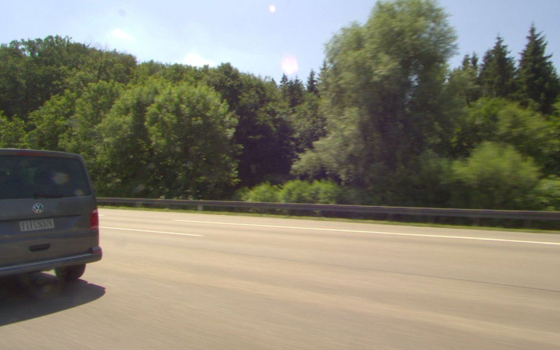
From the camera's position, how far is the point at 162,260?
8.48m

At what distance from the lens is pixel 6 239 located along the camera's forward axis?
14.8 feet

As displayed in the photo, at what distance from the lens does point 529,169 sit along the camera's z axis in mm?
20211

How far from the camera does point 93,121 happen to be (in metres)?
46.3

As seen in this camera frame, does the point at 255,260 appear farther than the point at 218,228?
No

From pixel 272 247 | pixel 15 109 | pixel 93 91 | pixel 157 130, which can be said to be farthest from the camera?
pixel 15 109

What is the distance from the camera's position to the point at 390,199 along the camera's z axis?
24042 mm

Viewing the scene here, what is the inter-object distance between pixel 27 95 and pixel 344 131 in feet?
202

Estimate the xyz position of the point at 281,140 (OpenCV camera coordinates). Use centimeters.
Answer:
(23, -409, 5034)

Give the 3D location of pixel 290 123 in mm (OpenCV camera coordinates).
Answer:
(1445, -6144, 50738)

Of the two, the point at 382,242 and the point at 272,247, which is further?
the point at 382,242

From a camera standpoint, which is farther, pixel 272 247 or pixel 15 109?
pixel 15 109

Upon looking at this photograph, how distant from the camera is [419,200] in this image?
23.3 m

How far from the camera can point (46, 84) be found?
6907cm

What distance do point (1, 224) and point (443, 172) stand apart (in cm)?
2148

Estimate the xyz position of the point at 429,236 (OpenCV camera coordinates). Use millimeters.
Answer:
(4619, 1821, 12094)

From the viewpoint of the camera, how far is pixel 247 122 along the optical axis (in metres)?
51.6

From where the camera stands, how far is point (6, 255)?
4.51 meters

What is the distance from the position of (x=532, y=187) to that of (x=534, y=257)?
1519 centimetres

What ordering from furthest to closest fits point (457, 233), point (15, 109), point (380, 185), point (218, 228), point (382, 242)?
point (15, 109) > point (380, 185) > point (218, 228) > point (457, 233) > point (382, 242)

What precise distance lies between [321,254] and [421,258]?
6.96 ft

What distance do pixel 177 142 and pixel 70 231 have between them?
33170mm

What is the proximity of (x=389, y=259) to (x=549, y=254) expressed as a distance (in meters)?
3.78
